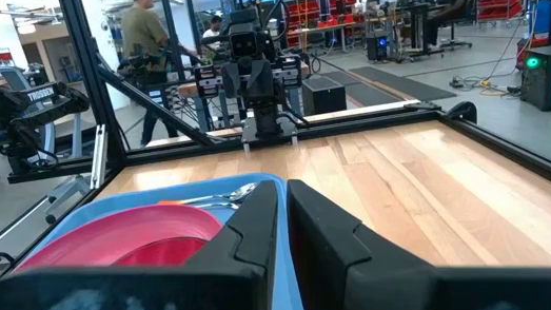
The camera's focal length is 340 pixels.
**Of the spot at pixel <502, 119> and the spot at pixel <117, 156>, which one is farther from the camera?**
the spot at pixel <502, 119>

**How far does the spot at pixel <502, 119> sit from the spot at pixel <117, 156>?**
3.25 m

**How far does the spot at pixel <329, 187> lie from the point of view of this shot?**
0.57 m

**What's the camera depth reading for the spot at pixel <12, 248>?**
0.51 m

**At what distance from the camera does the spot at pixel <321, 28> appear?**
5.11 m

